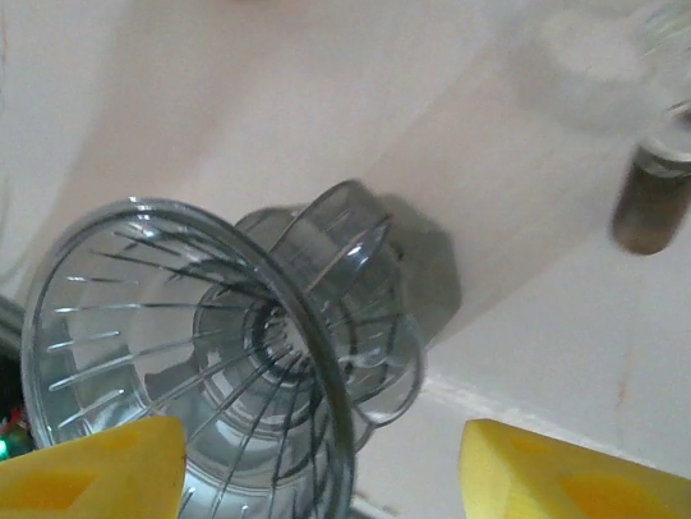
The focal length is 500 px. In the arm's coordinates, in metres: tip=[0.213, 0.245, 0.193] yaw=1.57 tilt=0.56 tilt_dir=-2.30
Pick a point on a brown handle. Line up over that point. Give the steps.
Brown handle: at (648, 205)
Spot straight below the gripper: (472, 296)
Gap right in the image: about 0.064 m
Gap up in the image: about 0.045 m
Image right, in the arm's axes = (cos(yaw), sin(yaw)) = (cos(1.57), sin(1.57)) = (0.001, 1.000)
Image up, in the arm's axes = (-sin(yaw), cos(yaw)) = (-1.000, 0.001)
Move = gap right * image right + gap up * image up = 0.064 * (0.001, 1.000) + 0.045 * (-1.000, 0.001) = (-0.045, 0.064) m
Target = tip + move = (0.213, 0.245) + (-0.045, 0.064) = (0.168, 0.309) m
Distance to move = sqrt((-0.045)^2 + 0.064^2) = 0.078 m
Already lined up (within 0.02 m)? 0.078 >= 0.02, so no
